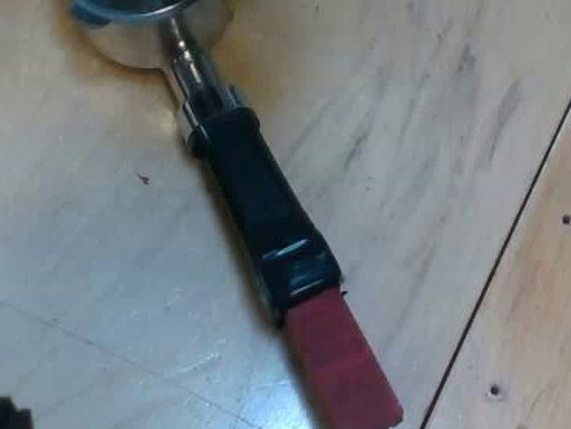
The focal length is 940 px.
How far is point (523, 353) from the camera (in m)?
0.322
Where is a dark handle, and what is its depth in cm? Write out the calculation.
Position in the image: (293, 260)
Endpoints: (236, 224), (294, 195)
Size in the image = √((294 − 236)² + (224 − 195)²) = 65 px
True size ≈ 2.2 cm
Distance = focal length × true size / size in the image = 940 × 2.2 / 65 = 31.8 cm
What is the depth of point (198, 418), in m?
0.305
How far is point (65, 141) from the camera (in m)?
0.333
